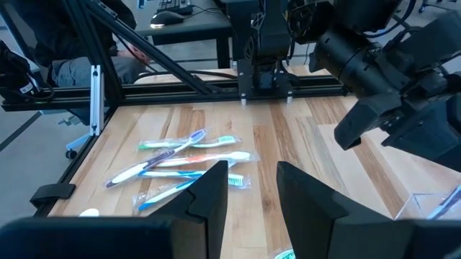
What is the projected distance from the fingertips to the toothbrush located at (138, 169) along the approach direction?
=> 9.6in
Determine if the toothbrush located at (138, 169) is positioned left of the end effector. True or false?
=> true
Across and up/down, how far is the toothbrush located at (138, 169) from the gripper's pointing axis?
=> left: 6.5in and down: 5.6in
